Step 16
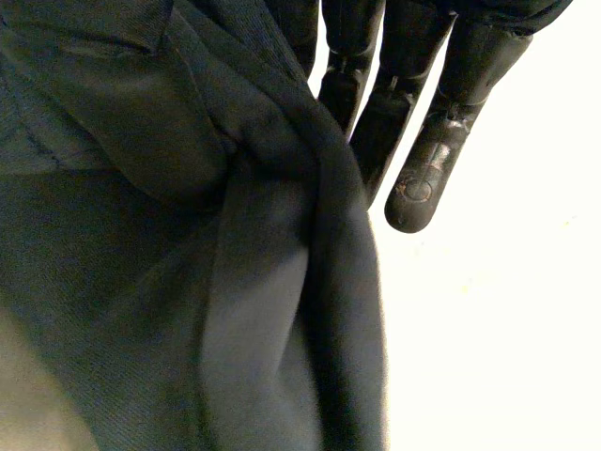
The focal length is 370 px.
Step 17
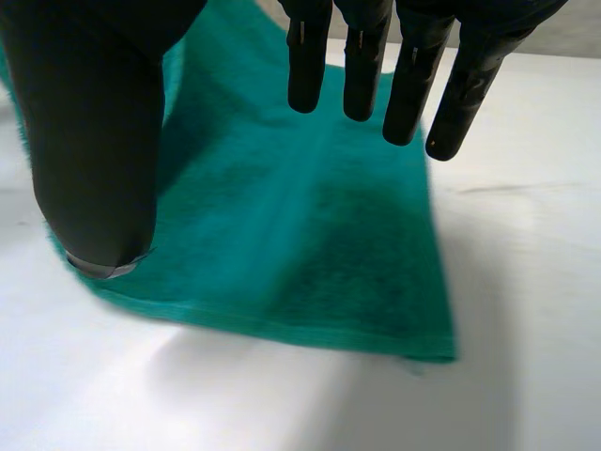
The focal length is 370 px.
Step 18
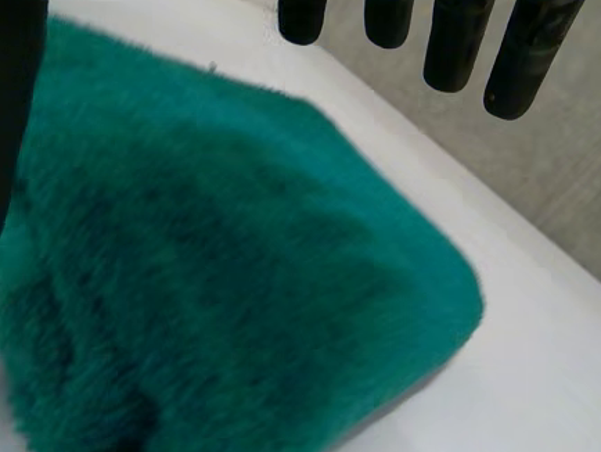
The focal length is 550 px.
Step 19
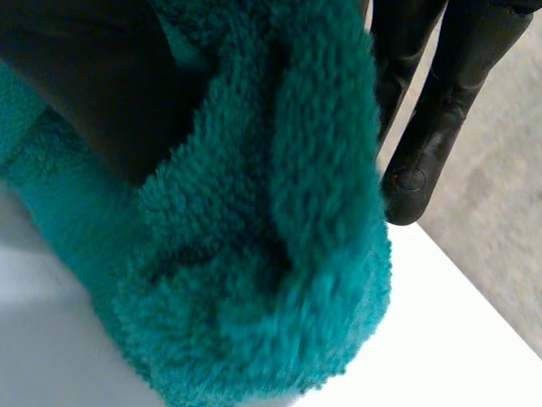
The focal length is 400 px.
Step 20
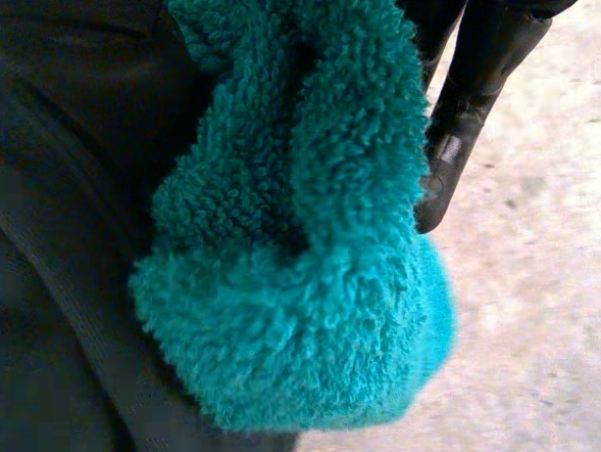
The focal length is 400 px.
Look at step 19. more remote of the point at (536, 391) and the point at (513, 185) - the point at (513, 185)
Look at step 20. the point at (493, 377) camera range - 0.53 meters
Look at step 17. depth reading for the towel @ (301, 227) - 0.20 meters
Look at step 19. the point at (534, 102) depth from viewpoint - 0.55 meters
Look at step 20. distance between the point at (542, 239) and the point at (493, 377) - 0.19 meters
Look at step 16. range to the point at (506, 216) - 0.45 meters
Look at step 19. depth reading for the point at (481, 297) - 0.53 meters
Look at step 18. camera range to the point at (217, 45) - 0.55 meters
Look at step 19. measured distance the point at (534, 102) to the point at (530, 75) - 0.04 meters
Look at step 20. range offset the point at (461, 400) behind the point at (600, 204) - 0.08 meters
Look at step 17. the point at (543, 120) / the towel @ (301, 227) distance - 0.26 meters
